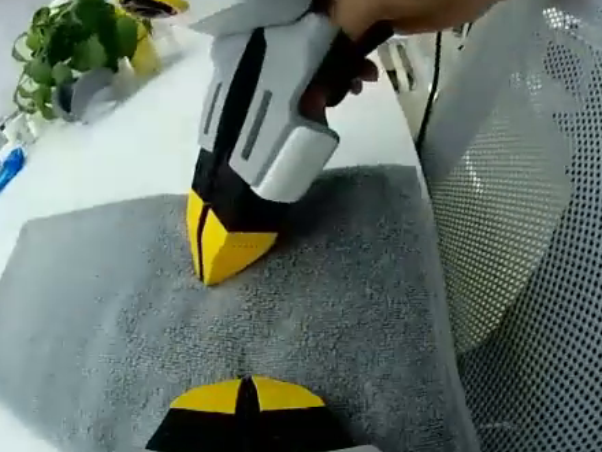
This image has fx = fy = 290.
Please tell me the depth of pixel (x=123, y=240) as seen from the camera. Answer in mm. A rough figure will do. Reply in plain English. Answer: Along the camera's viewing axis, pixel (x=123, y=240) is 172 mm out.
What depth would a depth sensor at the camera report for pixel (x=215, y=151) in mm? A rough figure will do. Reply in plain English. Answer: In camera coordinates, pixel (x=215, y=151) has a depth of 123 mm.
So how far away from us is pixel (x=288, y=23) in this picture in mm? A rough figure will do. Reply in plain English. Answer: The distance from the camera to pixel (x=288, y=23) is 80 mm.
